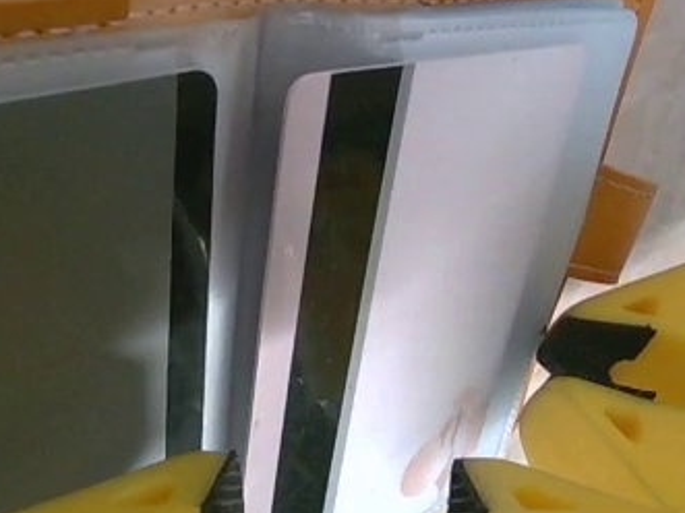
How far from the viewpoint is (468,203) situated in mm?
113

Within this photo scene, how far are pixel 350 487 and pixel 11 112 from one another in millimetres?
84

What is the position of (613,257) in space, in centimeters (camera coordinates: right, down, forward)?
(5.3, 0.0, 15.8)

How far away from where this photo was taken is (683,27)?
168 mm

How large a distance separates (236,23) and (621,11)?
66mm

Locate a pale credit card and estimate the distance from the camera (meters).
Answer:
(458, 232), 0.115 meters

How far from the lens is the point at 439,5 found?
0.100 meters

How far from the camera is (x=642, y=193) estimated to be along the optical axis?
15.3 cm

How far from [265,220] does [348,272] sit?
1.7 cm

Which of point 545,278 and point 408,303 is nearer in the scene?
point 408,303

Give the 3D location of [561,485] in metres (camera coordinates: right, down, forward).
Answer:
(0.022, 0.023, 0.083)

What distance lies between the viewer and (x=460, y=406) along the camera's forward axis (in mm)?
141

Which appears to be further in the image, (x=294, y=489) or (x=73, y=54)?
(x=294, y=489)

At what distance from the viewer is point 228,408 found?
0.345 ft

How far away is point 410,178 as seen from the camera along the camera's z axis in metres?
0.102

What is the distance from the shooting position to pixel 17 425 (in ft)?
0.272

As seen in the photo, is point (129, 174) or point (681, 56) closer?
point (129, 174)
